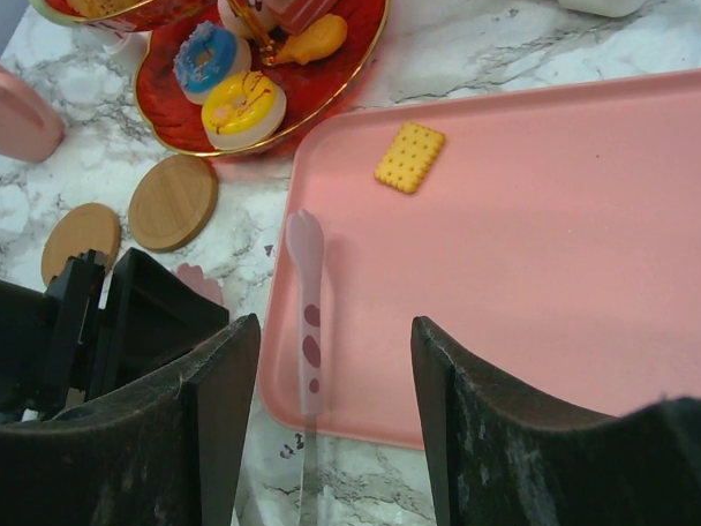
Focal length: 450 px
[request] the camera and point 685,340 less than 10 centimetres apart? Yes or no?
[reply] no
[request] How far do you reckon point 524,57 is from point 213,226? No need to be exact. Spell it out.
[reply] twenty-six centimetres
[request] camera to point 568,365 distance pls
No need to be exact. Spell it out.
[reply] twenty-four centimetres
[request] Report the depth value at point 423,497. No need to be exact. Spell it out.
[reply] twenty-four centimetres
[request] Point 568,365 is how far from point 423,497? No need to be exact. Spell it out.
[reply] eleven centimetres
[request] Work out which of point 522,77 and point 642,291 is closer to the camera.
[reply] point 642,291
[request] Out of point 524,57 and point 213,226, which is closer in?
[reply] point 524,57
